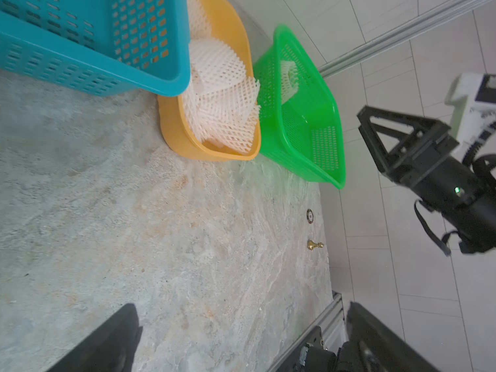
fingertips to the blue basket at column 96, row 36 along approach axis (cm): 22.8
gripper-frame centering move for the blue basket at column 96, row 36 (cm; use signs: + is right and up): [-16.5, 11.6]
